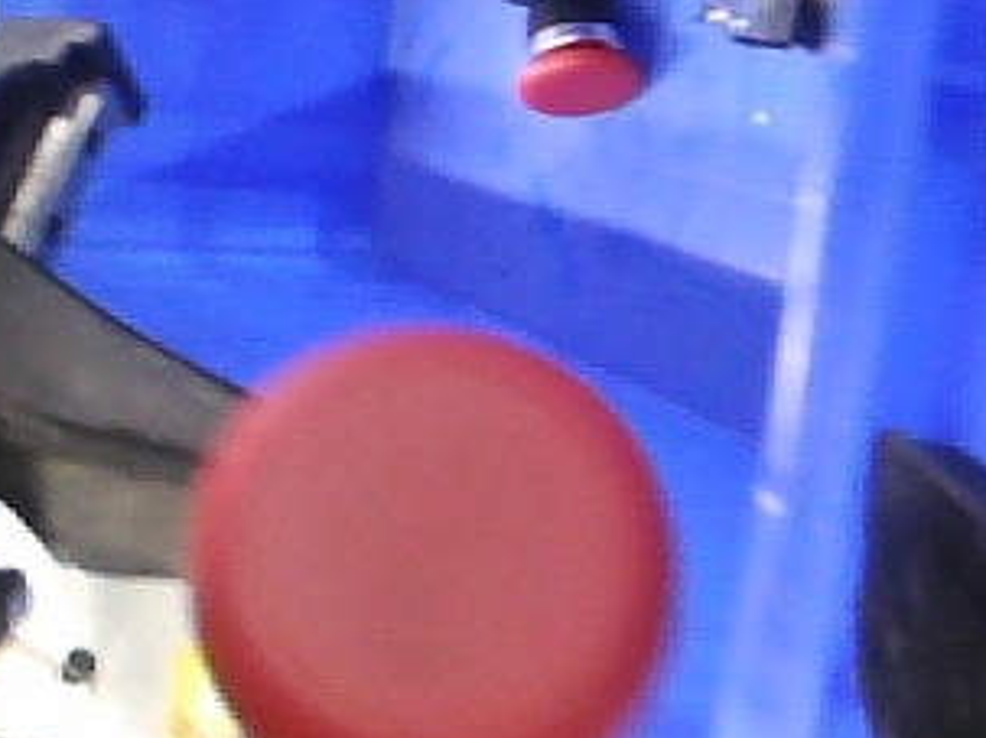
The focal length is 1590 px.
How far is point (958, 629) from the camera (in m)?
0.099
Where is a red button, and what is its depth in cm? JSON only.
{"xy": [431, 567], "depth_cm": 12.0}
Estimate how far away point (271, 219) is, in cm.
61.0
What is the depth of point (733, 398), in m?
0.431
